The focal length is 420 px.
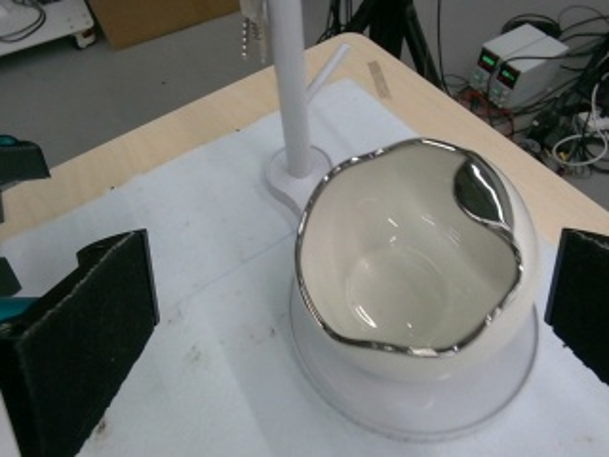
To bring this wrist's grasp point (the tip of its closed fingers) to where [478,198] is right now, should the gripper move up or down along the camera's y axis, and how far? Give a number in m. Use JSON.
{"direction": "up", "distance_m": 0.021}

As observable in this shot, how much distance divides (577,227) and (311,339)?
24.5cm

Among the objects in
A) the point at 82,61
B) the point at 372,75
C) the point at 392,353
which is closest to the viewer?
the point at 392,353

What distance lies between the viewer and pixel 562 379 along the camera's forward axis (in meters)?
0.26

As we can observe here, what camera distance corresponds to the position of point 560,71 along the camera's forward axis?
1.30m

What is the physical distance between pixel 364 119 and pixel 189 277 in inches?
8.72

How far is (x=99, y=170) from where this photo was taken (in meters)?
0.41

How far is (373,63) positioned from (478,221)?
34.2cm

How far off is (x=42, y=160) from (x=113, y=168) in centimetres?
15.4

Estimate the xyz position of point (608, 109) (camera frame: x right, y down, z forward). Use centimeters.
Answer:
(93.0, -36.5, 125.2)

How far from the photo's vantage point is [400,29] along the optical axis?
1.24m

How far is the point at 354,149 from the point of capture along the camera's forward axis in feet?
1.25

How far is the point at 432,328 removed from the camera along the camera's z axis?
26.5cm

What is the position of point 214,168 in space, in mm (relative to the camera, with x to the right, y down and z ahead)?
(-83, -55, 379)

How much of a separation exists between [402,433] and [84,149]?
1384 mm

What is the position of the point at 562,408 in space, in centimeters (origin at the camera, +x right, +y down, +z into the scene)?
(16.0, 11.1, 25.3)

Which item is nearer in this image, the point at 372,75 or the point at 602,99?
the point at 372,75

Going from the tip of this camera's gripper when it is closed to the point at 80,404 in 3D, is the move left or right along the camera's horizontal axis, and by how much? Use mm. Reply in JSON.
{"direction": "left", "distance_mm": 45}

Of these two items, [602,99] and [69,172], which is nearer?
[69,172]

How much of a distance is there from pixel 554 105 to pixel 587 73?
0.12m

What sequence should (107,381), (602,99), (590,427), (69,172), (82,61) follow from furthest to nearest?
(82,61) > (602,99) > (69,172) > (590,427) > (107,381)

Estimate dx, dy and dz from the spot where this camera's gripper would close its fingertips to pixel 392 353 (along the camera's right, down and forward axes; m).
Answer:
(0.032, 0.051, 0.078)

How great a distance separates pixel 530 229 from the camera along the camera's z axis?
0.20 m

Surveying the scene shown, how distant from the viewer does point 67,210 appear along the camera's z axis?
38.5 cm

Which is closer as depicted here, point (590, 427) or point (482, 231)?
point (482, 231)

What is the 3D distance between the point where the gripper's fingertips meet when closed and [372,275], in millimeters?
187

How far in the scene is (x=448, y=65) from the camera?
1494 mm
